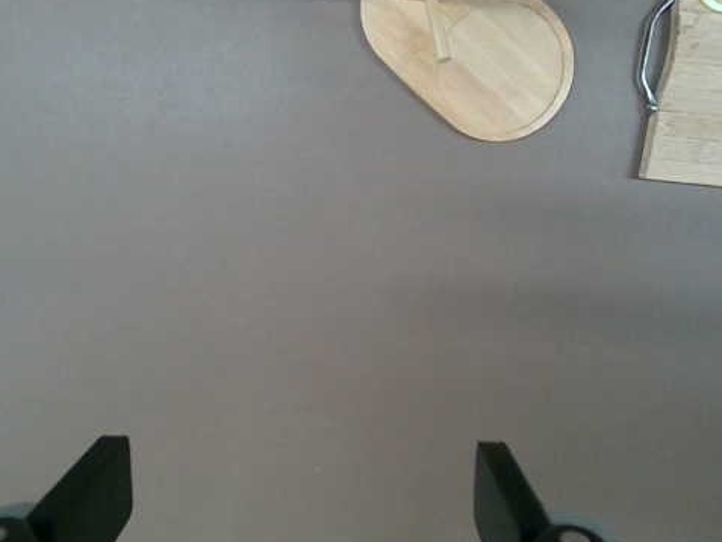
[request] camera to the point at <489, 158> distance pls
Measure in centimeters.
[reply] Approximately 57.9 cm.
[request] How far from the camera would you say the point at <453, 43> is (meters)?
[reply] Close to 0.546 m.
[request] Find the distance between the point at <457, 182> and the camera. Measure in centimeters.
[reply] About 58.5 cm from the camera.
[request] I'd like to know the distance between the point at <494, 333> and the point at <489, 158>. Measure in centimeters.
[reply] Roughly 18.2 cm in a straight line.
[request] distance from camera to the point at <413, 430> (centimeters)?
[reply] About 64.8 cm.
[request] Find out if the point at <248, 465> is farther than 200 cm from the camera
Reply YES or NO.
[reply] NO
